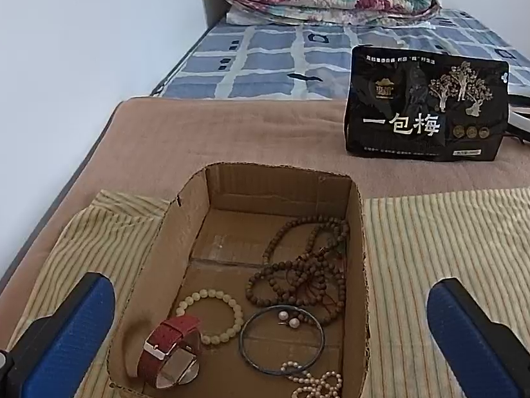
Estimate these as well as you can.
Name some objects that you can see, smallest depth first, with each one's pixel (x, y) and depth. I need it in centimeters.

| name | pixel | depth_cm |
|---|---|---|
| red strap watch | [169, 357] | 24.6 |
| brown wooden bead necklace | [311, 278] | 36.0 |
| black snack bag | [416, 104] | 50.9 |

